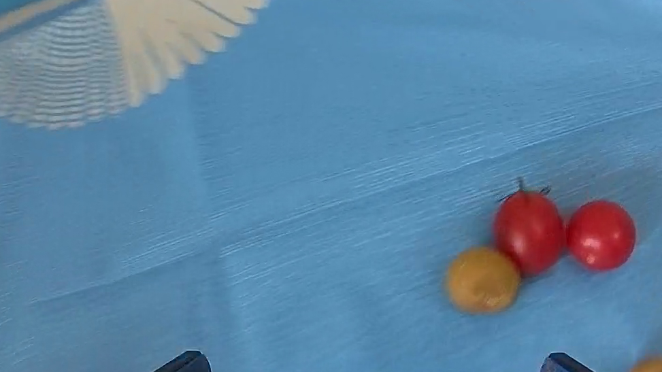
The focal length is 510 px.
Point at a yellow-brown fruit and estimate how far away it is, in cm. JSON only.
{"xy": [484, 281], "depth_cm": 19.1}
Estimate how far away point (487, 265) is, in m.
0.192
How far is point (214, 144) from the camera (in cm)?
24.6
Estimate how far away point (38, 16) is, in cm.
28.4
